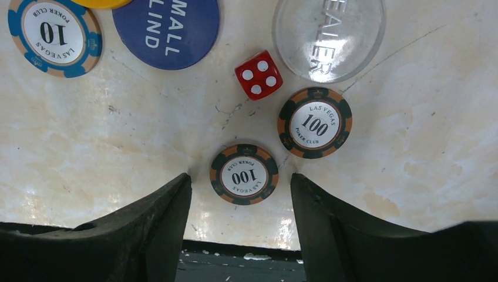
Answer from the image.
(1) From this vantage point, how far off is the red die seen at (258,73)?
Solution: 0.111 m.
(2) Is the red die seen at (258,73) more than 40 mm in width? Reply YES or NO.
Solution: NO.
